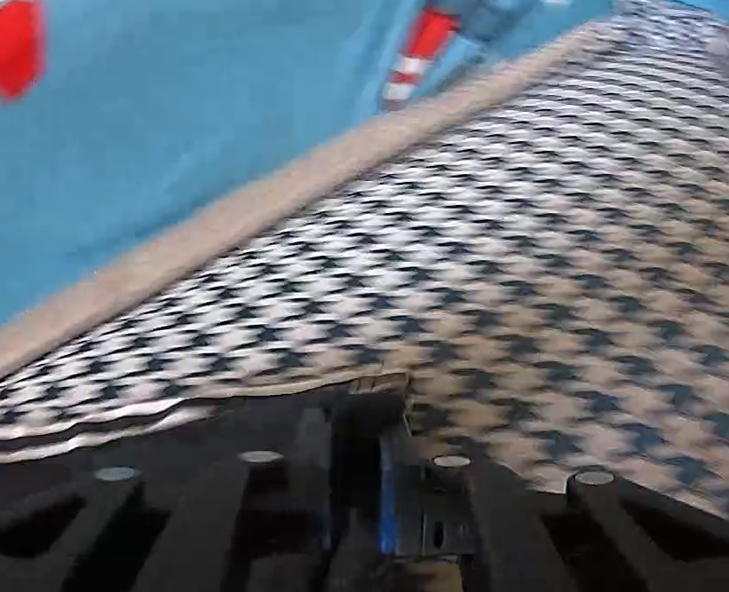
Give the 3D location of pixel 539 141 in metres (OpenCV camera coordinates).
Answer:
(0.107, -0.093, 0.386)

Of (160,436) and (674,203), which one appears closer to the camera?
(160,436)

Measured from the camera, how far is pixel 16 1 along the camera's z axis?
314mm

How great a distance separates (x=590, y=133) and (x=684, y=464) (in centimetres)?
24.0

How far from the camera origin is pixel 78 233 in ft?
1.118

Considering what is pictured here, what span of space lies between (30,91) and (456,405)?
27.2 centimetres

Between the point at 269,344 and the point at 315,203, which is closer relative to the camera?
the point at 269,344

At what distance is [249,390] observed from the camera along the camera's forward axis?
270 millimetres

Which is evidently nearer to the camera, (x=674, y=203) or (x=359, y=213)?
(x=674, y=203)

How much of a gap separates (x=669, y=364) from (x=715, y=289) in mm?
50

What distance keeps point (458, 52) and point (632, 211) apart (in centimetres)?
19.9

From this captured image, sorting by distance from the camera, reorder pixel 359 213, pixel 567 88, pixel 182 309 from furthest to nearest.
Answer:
pixel 567 88, pixel 359 213, pixel 182 309

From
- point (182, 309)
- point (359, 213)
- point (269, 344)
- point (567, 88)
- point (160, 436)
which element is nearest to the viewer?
point (160, 436)

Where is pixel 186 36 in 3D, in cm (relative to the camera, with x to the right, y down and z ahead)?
(-10.3, -15.0, 35.5)

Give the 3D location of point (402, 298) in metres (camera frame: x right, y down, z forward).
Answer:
(0.017, 0.001, 0.299)

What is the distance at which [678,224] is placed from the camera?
0.302 meters

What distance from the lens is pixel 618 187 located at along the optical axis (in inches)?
13.17

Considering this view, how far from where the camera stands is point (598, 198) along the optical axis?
331mm

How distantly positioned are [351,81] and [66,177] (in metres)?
0.189

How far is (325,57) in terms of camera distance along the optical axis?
1.314ft

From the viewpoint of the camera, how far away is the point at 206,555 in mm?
69

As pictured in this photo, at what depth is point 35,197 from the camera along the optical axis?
326mm

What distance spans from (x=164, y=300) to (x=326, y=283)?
86mm
